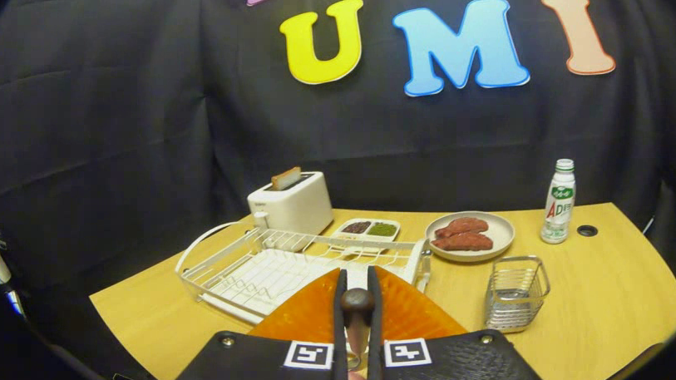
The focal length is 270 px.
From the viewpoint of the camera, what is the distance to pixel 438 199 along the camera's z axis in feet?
2.464

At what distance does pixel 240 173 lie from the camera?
3.430 feet

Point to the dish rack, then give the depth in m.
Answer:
(250, 268), 0.548 m

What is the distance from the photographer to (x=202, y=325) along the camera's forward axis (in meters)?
0.383

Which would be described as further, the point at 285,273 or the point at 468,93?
the point at 468,93

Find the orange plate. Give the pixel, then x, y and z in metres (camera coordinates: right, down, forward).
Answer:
[317, 313], at (-0.009, 0.059, 0.102)

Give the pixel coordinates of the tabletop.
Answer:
[608, 300]

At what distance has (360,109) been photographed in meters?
0.764

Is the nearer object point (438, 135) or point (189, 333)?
point (189, 333)

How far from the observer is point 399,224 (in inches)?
28.03

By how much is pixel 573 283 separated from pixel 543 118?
484 millimetres

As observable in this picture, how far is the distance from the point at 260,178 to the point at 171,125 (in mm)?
420

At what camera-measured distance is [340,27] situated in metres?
0.696

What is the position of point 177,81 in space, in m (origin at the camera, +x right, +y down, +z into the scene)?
(-0.617, -0.441, 0.820)

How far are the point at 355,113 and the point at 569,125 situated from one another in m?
0.624

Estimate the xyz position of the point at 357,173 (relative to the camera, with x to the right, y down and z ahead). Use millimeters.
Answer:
(61, -58, 836)

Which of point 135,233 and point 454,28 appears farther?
point 135,233

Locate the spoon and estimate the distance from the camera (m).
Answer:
(357, 308), 0.102 m

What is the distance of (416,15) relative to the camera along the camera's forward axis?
592 millimetres

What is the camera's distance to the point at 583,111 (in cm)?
47.0

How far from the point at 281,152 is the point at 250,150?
14.2 centimetres
